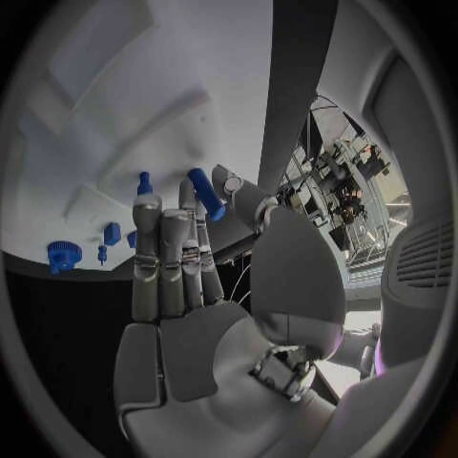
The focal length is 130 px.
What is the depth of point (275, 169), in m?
0.199
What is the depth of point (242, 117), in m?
0.097
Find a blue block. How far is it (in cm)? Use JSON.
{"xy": [112, 234], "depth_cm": 11.3}
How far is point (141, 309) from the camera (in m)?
0.063
